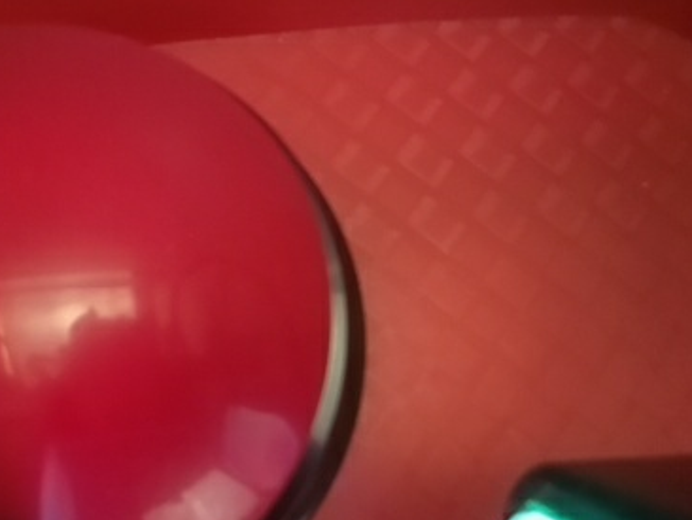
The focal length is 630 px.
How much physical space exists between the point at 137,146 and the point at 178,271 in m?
0.014

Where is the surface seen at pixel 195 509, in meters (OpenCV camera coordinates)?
(-0.015, 0.025, 0.058)

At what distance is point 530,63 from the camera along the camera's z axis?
121mm

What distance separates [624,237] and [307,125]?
60 millimetres

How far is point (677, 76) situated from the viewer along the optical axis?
0.415ft

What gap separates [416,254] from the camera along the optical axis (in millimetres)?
108

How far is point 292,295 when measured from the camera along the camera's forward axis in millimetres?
66

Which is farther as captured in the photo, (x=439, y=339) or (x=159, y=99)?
(x=439, y=339)

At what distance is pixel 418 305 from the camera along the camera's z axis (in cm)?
10.6

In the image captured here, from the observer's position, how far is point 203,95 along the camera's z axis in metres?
0.071

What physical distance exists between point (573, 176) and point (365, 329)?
1.87 inches

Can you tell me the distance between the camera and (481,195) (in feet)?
0.370

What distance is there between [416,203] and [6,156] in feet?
0.223

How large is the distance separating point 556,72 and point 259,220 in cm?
7.9

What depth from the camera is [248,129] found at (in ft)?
0.235

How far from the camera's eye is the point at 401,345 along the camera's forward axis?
104 mm

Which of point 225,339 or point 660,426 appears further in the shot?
point 660,426

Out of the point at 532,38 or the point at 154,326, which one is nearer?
the point at 154,326

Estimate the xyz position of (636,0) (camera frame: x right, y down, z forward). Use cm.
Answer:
(5.4, -4.8, 12.4)

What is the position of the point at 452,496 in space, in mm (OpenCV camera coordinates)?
(18, 38, 99)

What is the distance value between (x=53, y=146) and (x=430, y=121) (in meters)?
0.070
